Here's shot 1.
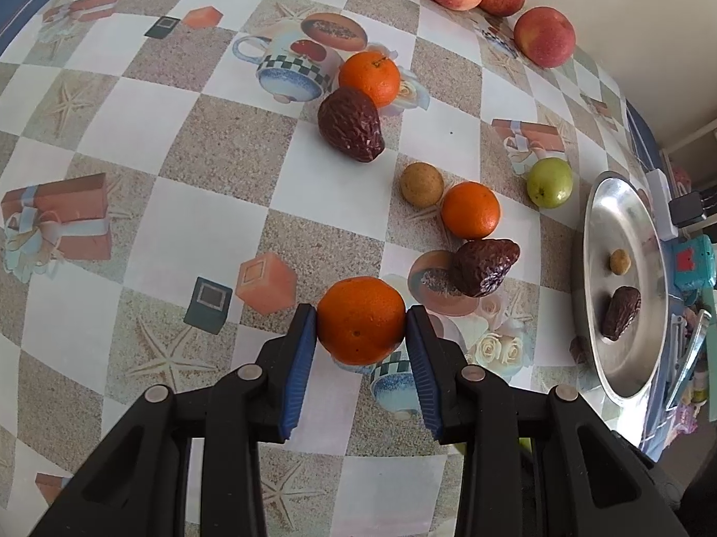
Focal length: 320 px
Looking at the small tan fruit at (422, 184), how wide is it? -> 2.7 cm or so.
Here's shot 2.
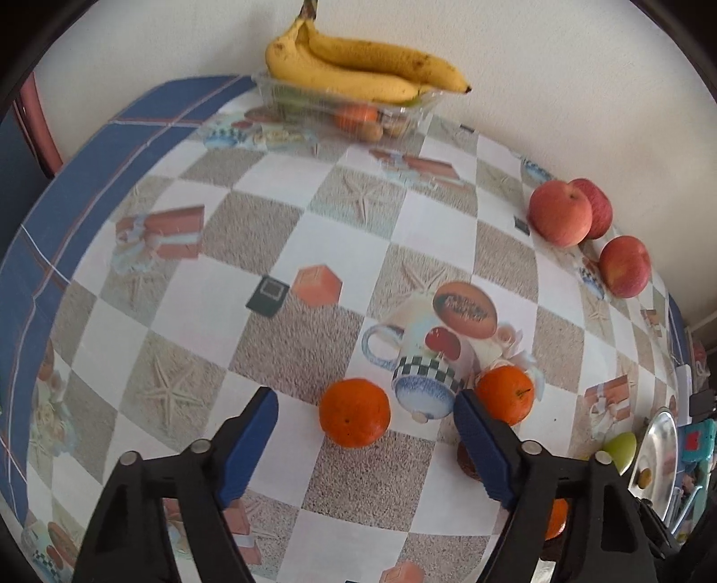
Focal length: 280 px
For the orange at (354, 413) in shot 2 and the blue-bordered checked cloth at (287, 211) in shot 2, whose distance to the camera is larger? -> The blue-bordered checked cloth is further.
